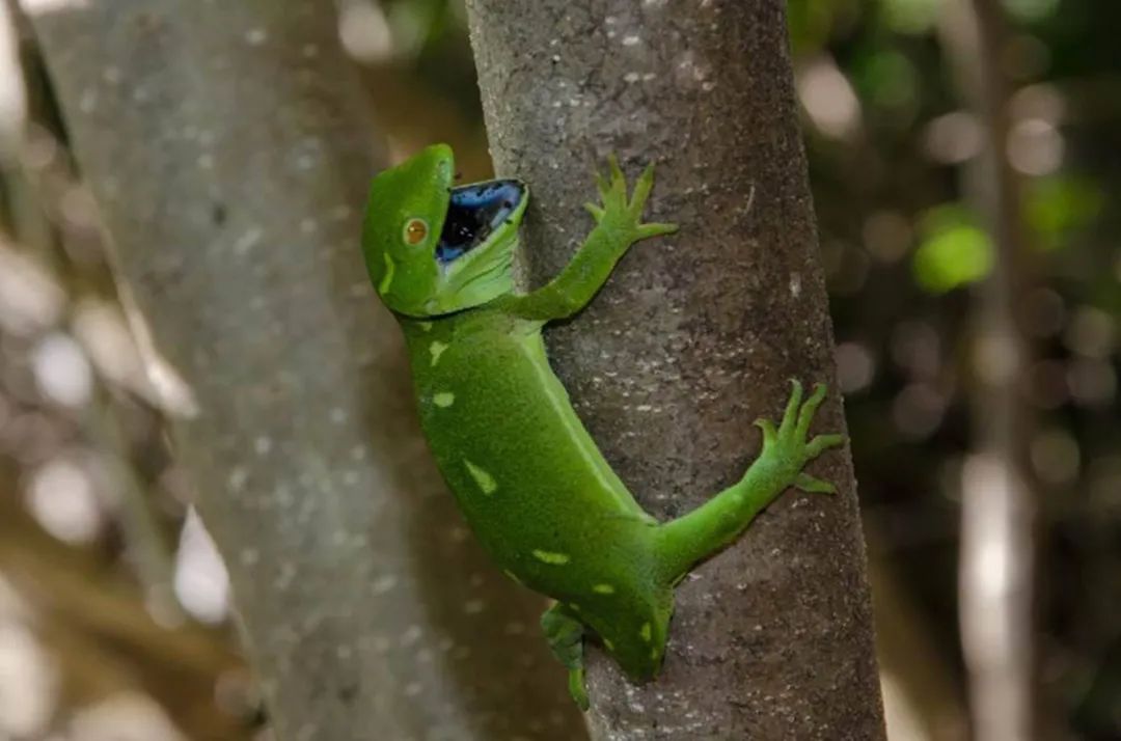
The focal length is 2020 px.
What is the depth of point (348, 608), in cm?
38.0
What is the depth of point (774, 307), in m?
0.28
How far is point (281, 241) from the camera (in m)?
0.39
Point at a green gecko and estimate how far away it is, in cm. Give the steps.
Location: (537, 418)
Endpoints: (407, 163), (662, 656)
Span in pixels = √((662 - 407)² + (656 - 163)²) = 555 px
Real span ≈ 8.8 cm
Depth = focal length · real span / span in pixels = 2020 · 8.8 / 555 = 32.0 cm
